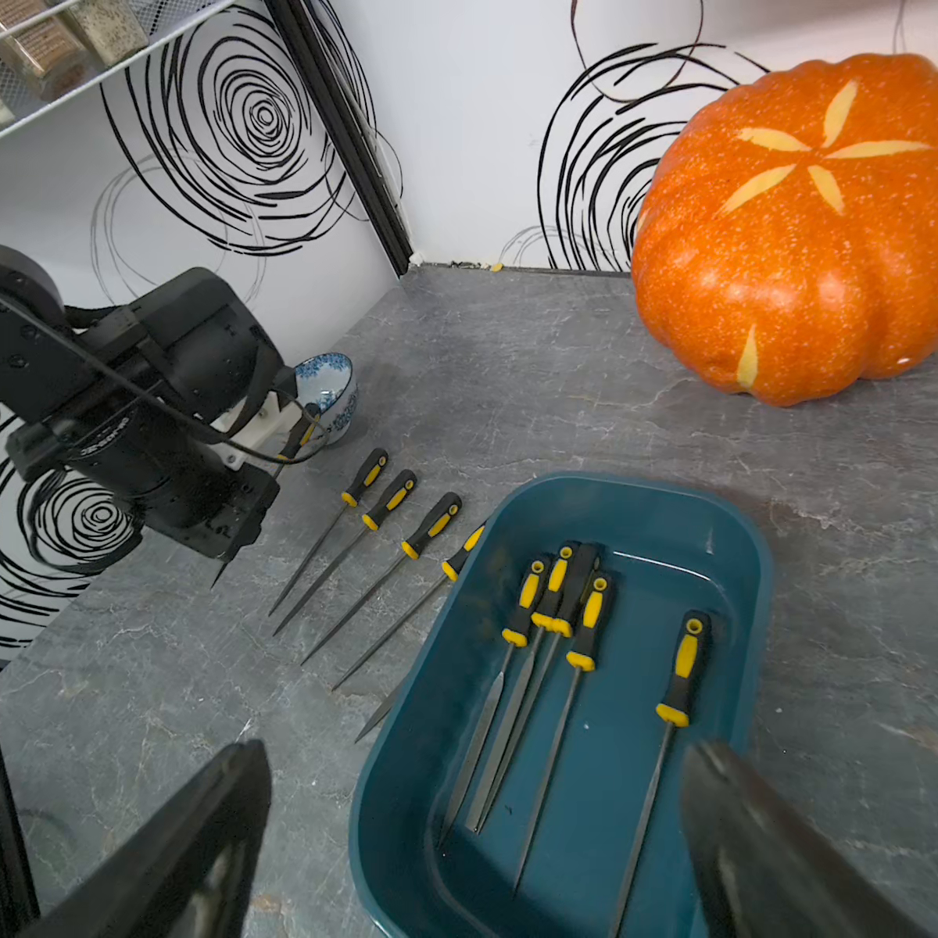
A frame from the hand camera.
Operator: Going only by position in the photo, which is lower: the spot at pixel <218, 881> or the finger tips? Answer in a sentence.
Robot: In the photo, the spot at pixel <218, 881> appears lower than the finger tips.
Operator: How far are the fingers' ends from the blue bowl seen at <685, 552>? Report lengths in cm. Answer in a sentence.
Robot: From the end effector fingertips to the blue bowl seen at <685, 552> it is 27.6 cm.
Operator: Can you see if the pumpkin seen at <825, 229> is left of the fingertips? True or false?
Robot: False
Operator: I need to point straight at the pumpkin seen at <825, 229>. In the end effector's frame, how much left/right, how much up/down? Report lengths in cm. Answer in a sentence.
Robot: The in-plane displacement from the gripper axis to the pumpkin seen at <825, 229> amounts to 20.6 cm to the right and 6.7 cm up.
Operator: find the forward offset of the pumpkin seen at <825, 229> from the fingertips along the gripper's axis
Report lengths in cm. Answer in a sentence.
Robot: Projected onto the approach axis, the distance from the fingertips to the pumpkin seen at <825, 229> comes to 27.6 cm.
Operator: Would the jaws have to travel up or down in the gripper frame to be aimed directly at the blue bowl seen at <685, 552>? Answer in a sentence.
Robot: For pointing at the blue bowl seen at <685, 552>, the required vertical shift in the gripper frame is down.
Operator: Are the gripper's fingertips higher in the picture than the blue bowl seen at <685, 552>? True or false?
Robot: False.
